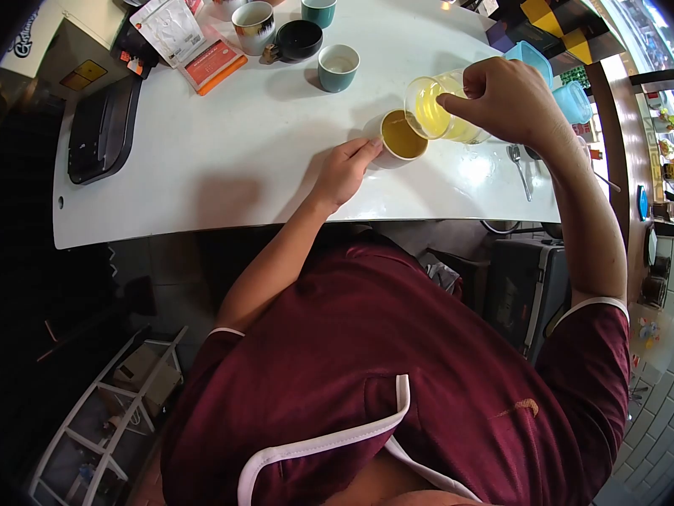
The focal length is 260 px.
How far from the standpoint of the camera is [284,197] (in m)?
0.434

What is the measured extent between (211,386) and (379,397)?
0.500ft

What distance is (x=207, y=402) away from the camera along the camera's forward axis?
0.587 feet

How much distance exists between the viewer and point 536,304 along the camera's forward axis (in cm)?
71.0

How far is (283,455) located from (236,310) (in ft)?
0.784

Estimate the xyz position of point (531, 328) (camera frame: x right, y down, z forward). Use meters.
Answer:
(0.710, 0.273, 0.723)

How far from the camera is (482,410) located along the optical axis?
143 millimetres

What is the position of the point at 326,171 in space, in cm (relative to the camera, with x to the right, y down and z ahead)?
(-1.5, -10.9, 33.6)

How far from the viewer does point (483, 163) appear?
462 mm

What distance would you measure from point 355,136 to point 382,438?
1.448 ft

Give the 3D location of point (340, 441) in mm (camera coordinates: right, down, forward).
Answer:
(1, 111, 124)

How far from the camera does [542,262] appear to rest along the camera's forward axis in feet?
2.252

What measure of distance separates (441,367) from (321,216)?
0.237 meters

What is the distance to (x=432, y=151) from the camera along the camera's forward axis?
1.453 ft

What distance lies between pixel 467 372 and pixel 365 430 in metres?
0.101

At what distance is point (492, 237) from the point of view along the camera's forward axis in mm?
1484

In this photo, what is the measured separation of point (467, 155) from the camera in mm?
453
